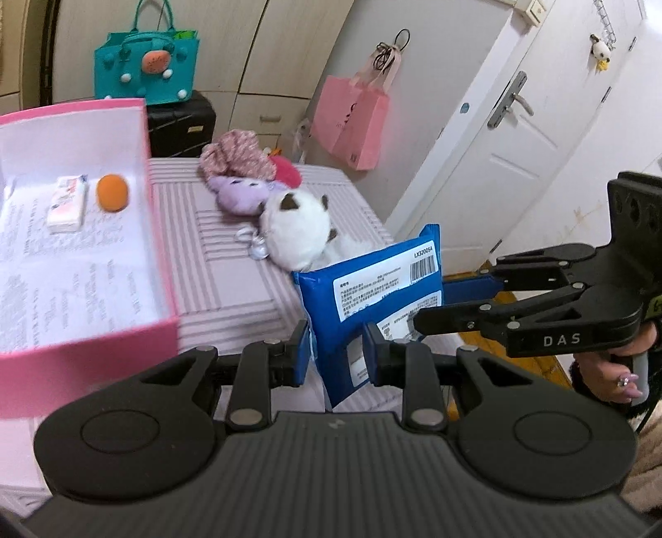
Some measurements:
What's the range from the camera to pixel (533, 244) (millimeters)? Estimated at 1400 mm.
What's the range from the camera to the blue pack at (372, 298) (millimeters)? Estimated at 165 mm.
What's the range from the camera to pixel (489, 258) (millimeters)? Estimated at 1653 mm.
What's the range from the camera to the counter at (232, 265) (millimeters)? Estimated at 302 mm.
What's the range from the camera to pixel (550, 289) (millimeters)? Estimated at 186 mm.
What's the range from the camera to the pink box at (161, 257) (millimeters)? Estimated at 152 mm.
